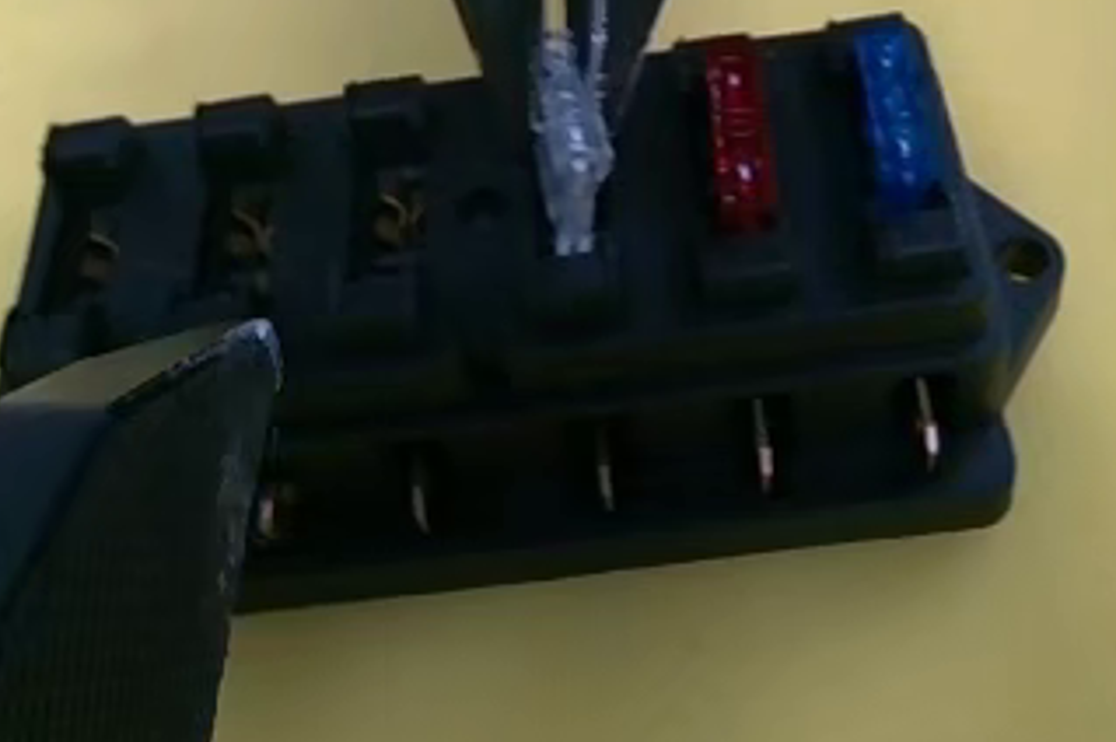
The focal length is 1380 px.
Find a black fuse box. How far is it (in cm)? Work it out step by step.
Pixel: (785, 348)
Opposite edges: (510, 148), (561, 575)
Apparent size = sqrt((561 - 510)^2 + (575 - 148)^2) = 430 px
True size ≈ 4.2 cm
Depth = focal length * true size / apparent size = 1380 * 4.2 / 430 = 13.5 cm
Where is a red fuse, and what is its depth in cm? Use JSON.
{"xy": [743, 180], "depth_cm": 12.7}
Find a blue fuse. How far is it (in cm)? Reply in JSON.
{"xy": [893, 82], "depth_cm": 13.3}
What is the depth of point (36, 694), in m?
0.06
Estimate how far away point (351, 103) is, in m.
0.14
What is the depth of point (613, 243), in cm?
12.7
